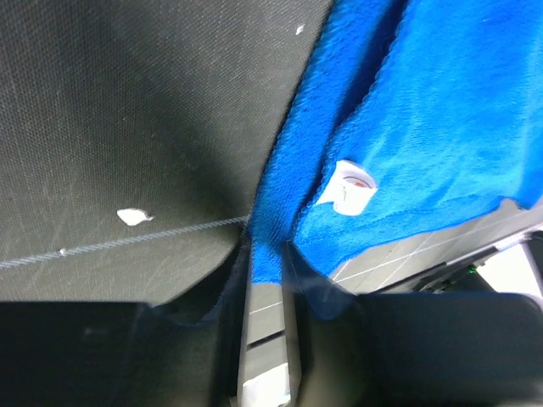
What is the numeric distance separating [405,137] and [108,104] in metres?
0.103

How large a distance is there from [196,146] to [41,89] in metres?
0.039

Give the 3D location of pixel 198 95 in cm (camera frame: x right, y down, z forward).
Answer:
(-1.9, -2.8, 8.4)

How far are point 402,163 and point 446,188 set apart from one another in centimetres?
6.9

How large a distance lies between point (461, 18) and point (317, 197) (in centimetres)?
7.5

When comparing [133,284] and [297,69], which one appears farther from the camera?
[133,284]

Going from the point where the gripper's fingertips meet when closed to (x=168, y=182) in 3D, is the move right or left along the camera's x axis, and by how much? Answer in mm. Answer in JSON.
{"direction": "left", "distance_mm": 28}

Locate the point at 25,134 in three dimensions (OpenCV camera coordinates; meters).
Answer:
(-0.053, -0.015, 0.071)

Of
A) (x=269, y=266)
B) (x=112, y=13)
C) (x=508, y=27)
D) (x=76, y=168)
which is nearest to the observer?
(x=112, y=13)

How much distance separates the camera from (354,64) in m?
0.095

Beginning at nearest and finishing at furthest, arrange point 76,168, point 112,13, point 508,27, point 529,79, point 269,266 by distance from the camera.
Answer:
point 112,13 < point 76,168 < point 508,27 < point 529,79 < point 269,266

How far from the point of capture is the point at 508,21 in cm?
10.2

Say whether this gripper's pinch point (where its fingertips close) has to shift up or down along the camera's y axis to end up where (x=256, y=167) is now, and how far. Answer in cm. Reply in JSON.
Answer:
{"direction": "up", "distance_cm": 3.1}

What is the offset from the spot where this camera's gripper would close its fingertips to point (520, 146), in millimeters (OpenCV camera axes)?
(128, -48, 17)

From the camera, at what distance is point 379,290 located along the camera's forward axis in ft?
1.231

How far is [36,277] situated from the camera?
105mm

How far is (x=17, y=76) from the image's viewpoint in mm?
63

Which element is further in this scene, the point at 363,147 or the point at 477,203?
the point at 477,203

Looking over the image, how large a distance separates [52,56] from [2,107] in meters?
0.015

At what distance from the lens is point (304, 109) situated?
0.329ft

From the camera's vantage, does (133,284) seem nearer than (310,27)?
No

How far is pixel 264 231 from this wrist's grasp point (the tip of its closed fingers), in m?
0.009

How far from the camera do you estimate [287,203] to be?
13.4 cm

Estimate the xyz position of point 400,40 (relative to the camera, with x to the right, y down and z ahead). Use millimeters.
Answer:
(36, -46, 92)

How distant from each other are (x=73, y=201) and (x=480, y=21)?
130 mm

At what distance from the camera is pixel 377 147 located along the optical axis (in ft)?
0.409

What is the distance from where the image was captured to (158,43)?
0.070 m
